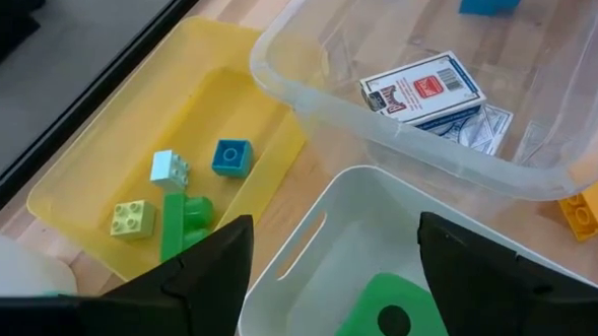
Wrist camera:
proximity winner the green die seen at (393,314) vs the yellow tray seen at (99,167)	the green die
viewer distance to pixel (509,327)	6.3 cm
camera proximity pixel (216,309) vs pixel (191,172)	pixel (216,309)
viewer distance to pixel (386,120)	16.8 cm
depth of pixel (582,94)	30.1 cm
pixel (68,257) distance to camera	33.2 cm
